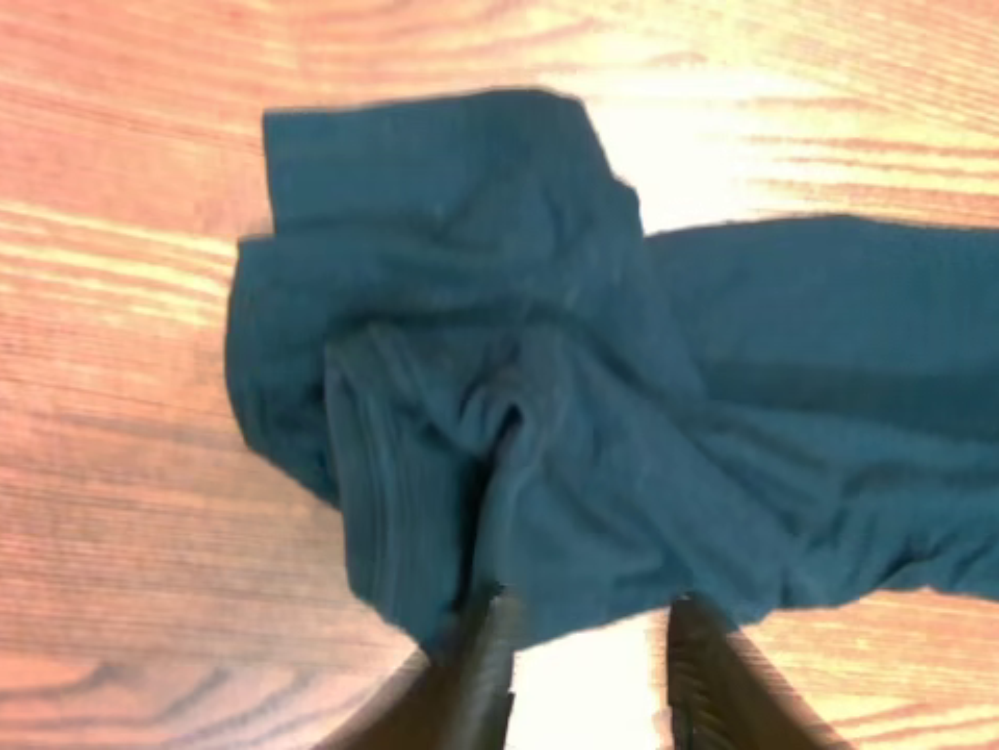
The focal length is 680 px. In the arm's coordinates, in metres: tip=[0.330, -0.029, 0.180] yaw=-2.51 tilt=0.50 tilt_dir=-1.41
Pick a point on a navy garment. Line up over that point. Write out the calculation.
Navy garment: pixel (808, 413)
Where the gripper would land: (486, 456)
Error right in the image ≈ 0.144 m
Error up in the image ≈ 0.015 m
Image right, in the arm's axes = (cos(yaw), sin(yaw)) = (cos(-2.51), sin(-2.51)) = (-0.807, -0.590)
Image up, in the arm's axes = (-sin(yaw), cos(yaw)) = (0.590, -0.807)
Move = error right × image right + error up × image up = 0.144 × (-0.807, -0.590) + 0.015 × (0.590, -0.807) = (-0.107, -0.097) m
Target = tip + move = (0.330, -0.029) + (-0.107, -0.097) = (0.223, -0.126) m
Length of the move = √((-0.107)² + (-0.097)²) = 0.144 m
Lined up to begin with (within 0.02 m)? 0.144 ≥ 0.02, so no
